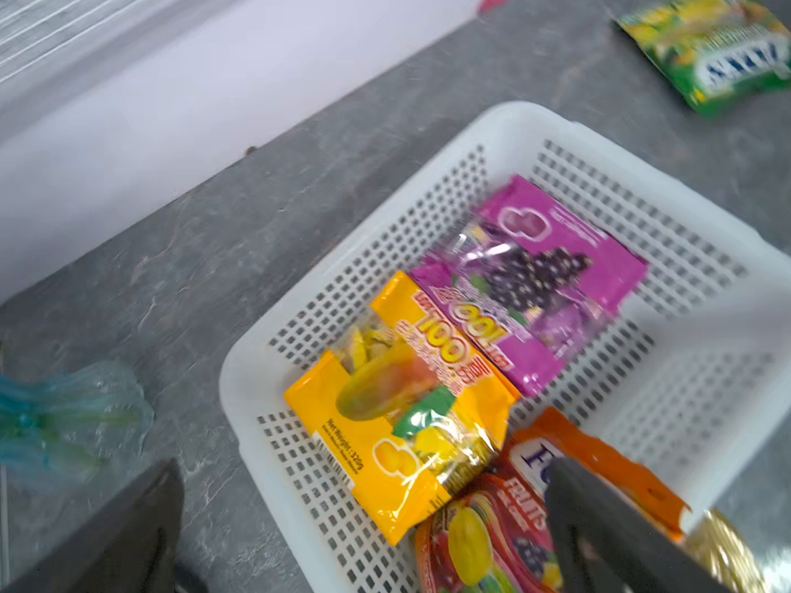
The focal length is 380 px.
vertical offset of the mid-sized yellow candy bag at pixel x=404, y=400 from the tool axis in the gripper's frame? 13.1 centimeters down
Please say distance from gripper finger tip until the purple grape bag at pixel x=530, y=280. About 25.8 centimeters
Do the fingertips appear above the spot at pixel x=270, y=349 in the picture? No
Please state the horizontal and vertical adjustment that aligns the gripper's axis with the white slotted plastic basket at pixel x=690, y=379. 24.2 centimeters to the right, then 10.6 centimeters down
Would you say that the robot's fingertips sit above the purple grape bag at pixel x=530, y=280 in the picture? No
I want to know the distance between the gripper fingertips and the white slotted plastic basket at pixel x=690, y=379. About 30.2 centimeters
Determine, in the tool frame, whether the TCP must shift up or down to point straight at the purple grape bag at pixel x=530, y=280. Down
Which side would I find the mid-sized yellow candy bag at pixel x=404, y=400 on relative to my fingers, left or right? Right
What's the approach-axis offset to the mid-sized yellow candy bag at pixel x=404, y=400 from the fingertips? About 15.2 centimeters
